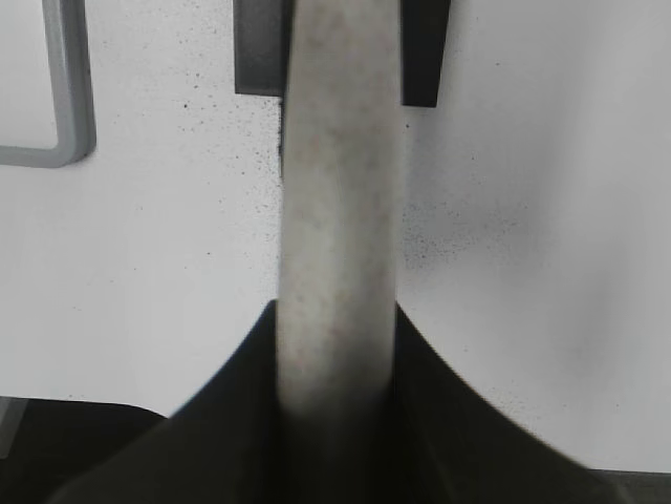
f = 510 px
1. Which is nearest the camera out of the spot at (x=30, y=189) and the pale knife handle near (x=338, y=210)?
pale knife handle near (x=338, y=210)
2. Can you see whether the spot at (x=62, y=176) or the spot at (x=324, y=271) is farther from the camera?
spot at (x=62, y=176)
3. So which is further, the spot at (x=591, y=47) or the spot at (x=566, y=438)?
spot at (x=566, y=438)
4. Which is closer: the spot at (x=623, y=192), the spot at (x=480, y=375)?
spot at (x=623, y=192)
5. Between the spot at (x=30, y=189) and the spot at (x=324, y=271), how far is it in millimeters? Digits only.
194
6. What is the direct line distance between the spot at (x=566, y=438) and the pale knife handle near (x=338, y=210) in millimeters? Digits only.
262
